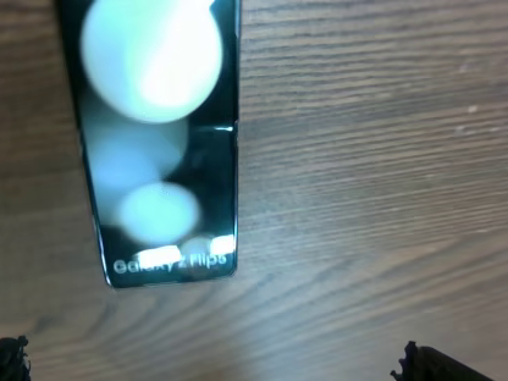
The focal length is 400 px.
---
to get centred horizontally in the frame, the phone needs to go right.
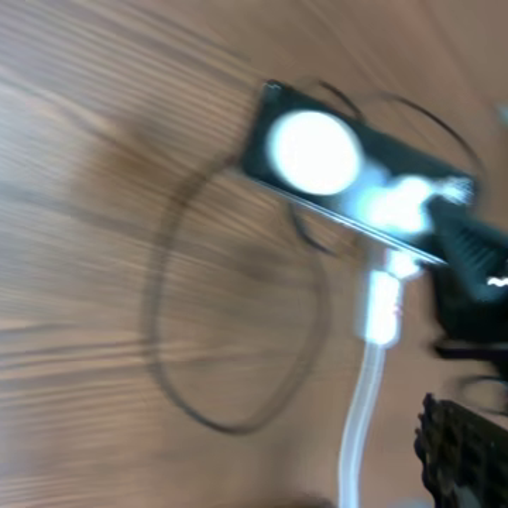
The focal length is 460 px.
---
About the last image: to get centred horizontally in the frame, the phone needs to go left.
